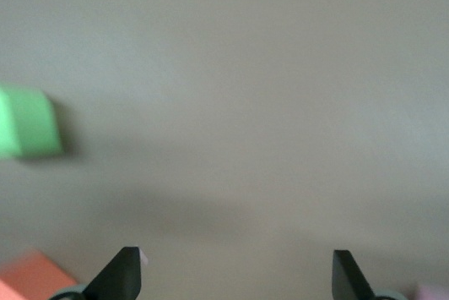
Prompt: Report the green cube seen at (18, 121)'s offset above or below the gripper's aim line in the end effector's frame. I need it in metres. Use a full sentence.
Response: The TCP, moving up or down in the gripper's own frame to center on the green cube seen at (18, 121), needs to go 0.069m up.

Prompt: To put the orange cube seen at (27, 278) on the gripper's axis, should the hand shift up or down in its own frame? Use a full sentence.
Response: To aim directly at the orange cube seen at (27, 278), the end effector must shift, in its own frame, down.

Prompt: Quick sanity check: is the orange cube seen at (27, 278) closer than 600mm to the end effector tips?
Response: Yes

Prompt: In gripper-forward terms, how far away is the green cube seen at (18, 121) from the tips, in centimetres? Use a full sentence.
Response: For the fingertips to be even with the green cube seen at (18, 121), the arm must advance 14.9cm.

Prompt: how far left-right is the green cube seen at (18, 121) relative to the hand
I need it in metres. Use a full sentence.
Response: With respect to the gripper tips, the lateral displacement of the green cube seen at (18, 121) is 0.216m to the left.

